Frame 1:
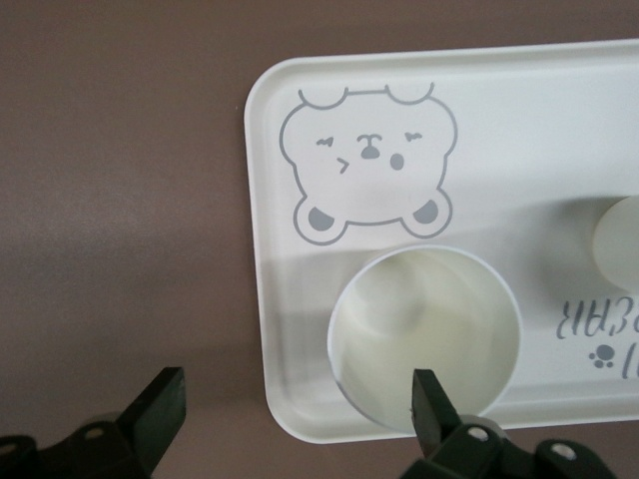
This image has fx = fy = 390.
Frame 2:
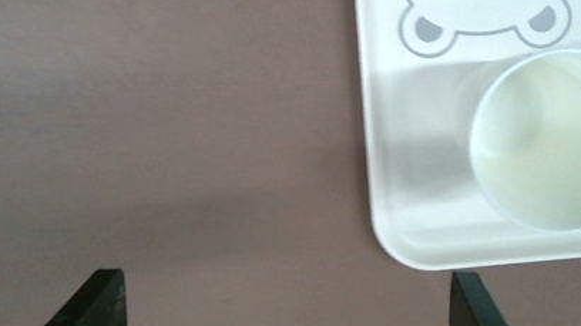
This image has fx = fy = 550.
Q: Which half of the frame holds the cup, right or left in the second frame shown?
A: right
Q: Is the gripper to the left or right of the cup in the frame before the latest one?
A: left
